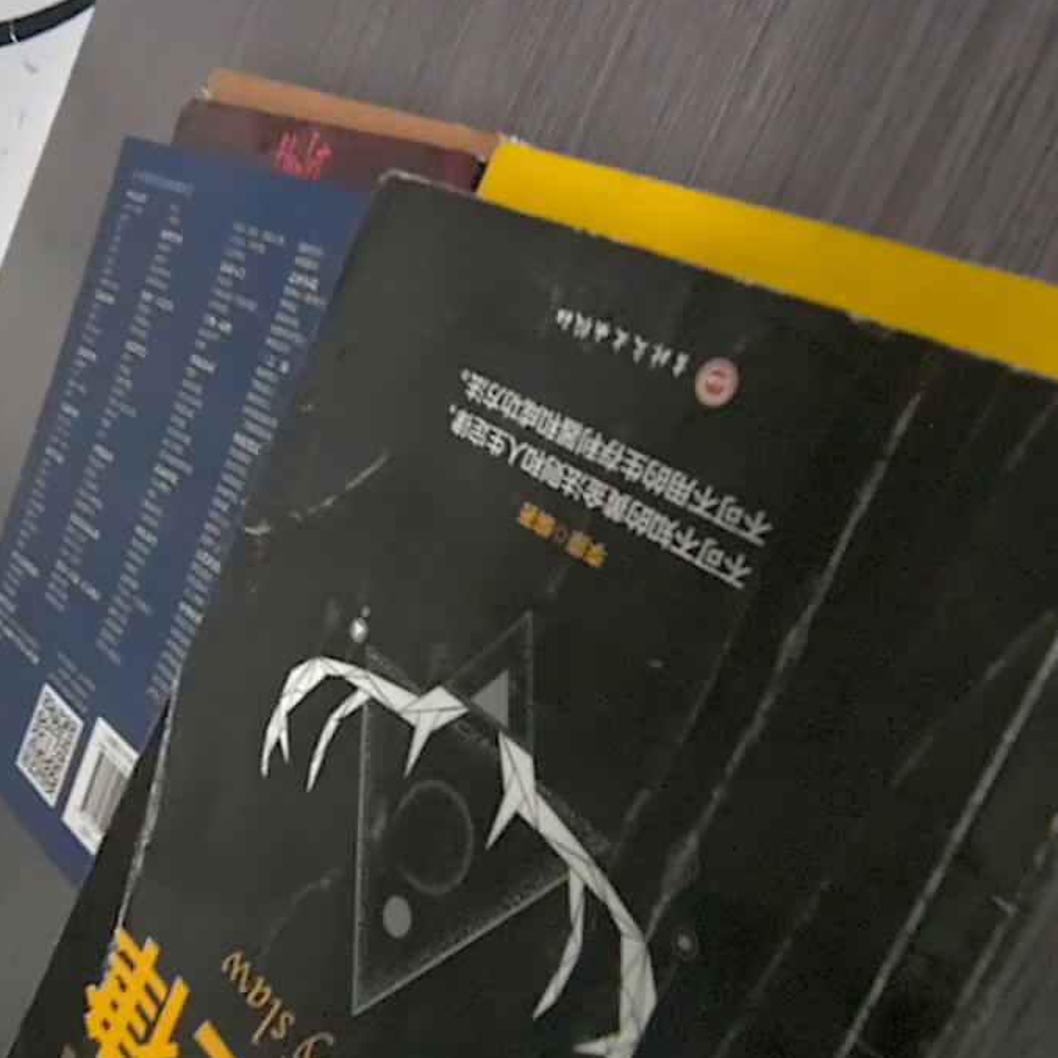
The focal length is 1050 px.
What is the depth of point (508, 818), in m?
0.160
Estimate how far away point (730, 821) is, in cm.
13.5
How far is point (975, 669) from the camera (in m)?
0.118
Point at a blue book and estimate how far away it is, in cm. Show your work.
Position in the image: (150, 502)
Endpoints: (12, 810), (255, 147)
Size in the image = √((255 − 12)² + (810 − 147)²) = 706 px
Real size ≈ 19.2 cm
Distance = focal length × real size / size in the image = 1050 × 19.2 / 706 = 28.6 cm
